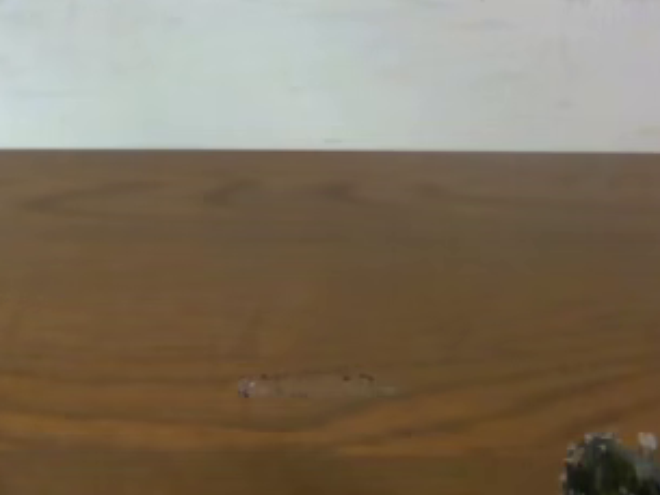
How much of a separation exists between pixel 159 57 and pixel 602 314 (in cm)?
37.0

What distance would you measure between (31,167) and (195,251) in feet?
0.62

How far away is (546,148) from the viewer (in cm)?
64.8

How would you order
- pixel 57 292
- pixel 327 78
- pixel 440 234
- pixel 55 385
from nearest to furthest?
pixel 55 385 < pixel 57 292 < pixel 440 234 < pixel 327 78

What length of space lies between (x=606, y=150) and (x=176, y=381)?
46.2 centimetres

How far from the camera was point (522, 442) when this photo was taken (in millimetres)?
344

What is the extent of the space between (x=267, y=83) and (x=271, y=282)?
21.2 centimetres

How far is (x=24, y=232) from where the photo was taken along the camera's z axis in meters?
0.46

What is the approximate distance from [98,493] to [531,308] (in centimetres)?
27.5

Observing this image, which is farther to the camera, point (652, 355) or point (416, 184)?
point (416, 184)

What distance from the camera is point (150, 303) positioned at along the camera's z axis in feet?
1.33

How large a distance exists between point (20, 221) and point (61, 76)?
0.15 m

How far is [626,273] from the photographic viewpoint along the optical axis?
1.605 ft

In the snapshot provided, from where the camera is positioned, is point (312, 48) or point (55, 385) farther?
point (312, 48)

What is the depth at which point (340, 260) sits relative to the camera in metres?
0.47

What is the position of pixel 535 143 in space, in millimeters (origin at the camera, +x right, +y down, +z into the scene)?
(170, -88, 644)

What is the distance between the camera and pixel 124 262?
1.441ft

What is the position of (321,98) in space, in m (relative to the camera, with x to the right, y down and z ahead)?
(-0.010, -0.124, 0.595)

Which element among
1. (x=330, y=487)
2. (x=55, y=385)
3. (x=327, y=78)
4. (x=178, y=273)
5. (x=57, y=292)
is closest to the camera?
(x=330, y=487)

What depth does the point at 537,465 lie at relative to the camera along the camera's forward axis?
334 mm

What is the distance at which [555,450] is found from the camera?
1.125ft

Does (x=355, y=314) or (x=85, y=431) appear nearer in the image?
(x=85, y=431)

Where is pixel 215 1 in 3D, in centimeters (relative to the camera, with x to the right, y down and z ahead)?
(-9.0, -19.2, 54.2)
